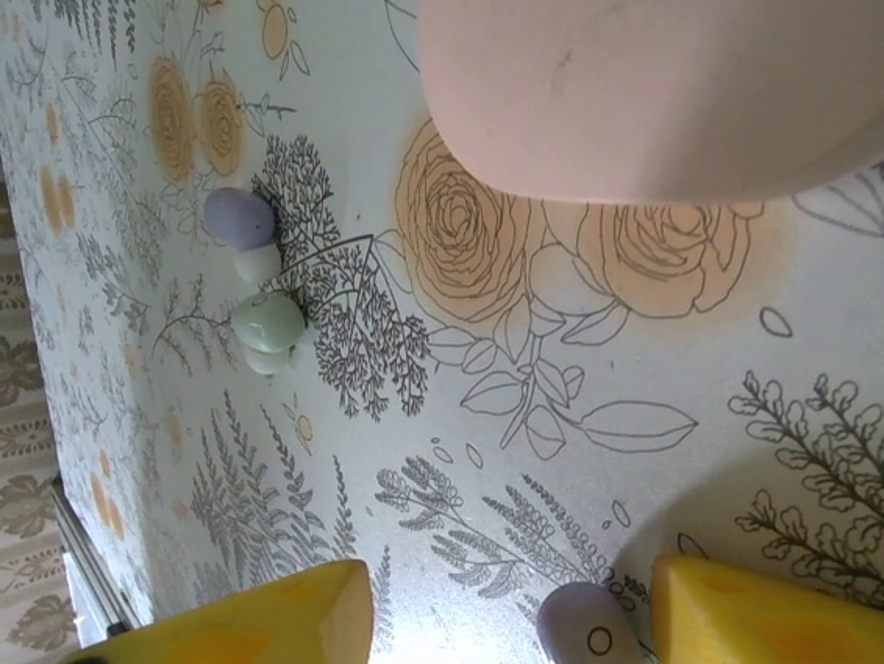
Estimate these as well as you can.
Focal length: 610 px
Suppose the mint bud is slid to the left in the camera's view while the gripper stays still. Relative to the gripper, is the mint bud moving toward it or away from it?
away from it
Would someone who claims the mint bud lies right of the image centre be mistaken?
yes
